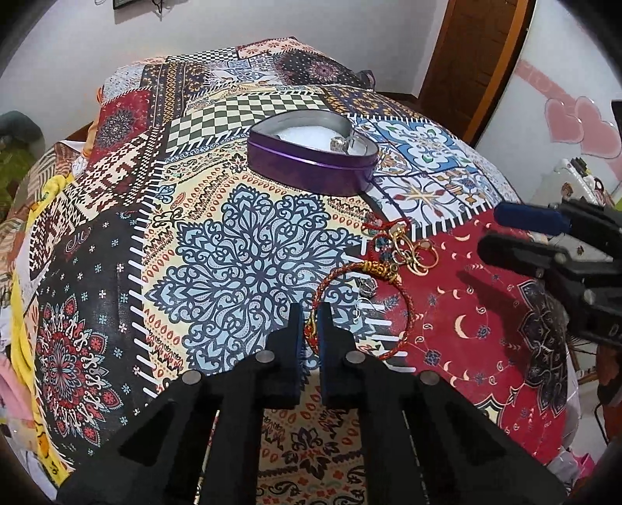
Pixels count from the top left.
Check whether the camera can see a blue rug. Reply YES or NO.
NO
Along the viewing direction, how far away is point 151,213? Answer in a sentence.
Relative to the camera, point 151,213 sits at a depth of 6.0 inches.
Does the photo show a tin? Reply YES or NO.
YES
